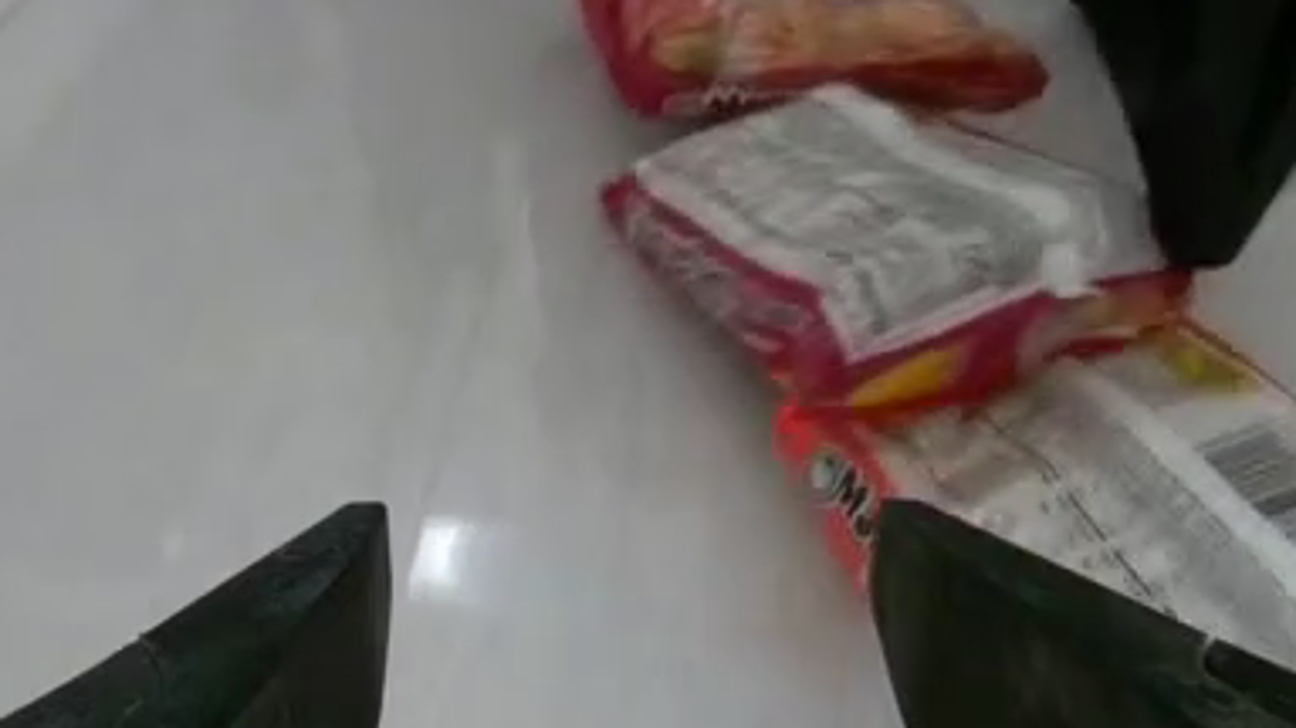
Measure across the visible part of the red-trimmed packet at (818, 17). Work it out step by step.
Real span ≈ 12.4 cm
Edges: (588, 22), (977, 14)
Apparent span = sqrt((977 - 588)^2 + (22 - 14)^2) = 389 px
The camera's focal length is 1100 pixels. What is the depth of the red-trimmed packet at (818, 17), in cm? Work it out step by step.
Depth = focal length * real span / apparent span = 1100 * 12.4 / 389 = 35.1 cm
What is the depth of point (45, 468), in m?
0.27
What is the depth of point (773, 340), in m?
0.27
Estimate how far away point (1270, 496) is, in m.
0.23
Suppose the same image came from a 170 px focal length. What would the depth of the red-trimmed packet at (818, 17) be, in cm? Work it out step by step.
Depth = focal length * real span / apparent span = 170 * 12.4 / 389 = 5.4 cm
